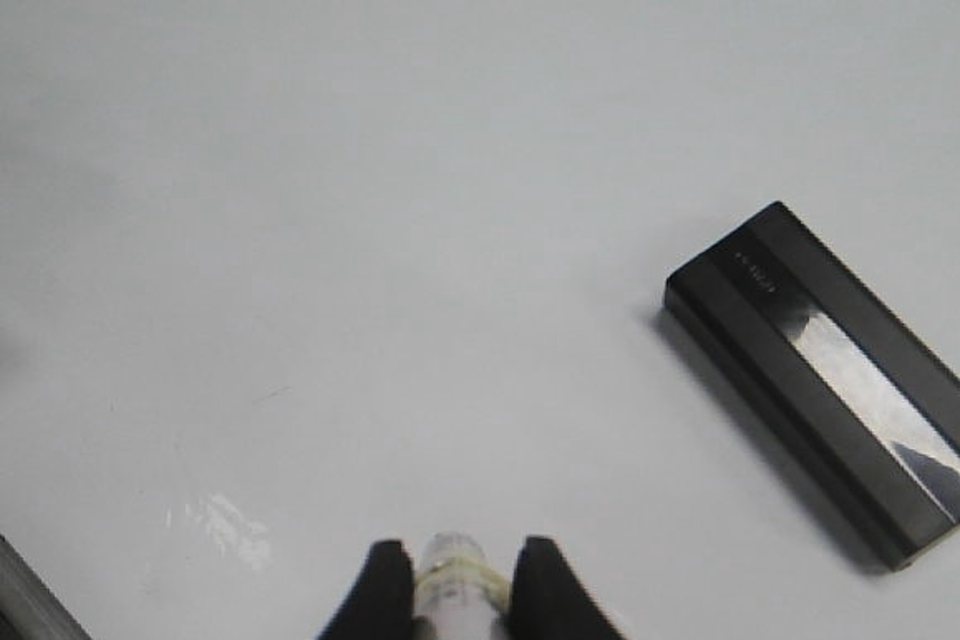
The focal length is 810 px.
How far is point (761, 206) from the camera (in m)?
0.324
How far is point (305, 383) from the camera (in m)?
0.354
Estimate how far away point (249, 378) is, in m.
0.362
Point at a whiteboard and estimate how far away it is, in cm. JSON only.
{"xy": [350, 249], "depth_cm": 37.1}
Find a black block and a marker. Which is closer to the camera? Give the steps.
Black block: pixel (838, 400), depth: about 26.9 cm
Marker: pixel (461, 606), depth: about 10.0 cm
Comparison: 10.0 < 26.9
Answer: marker
